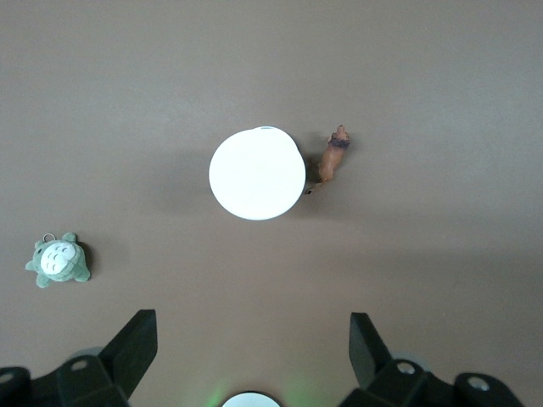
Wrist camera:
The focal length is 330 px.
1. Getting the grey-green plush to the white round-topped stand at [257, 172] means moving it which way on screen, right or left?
right
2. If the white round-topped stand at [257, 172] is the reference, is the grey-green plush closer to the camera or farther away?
farther
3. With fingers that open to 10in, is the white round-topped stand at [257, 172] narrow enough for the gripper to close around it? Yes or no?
Yes
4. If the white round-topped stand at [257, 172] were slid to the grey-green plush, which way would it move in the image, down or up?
down
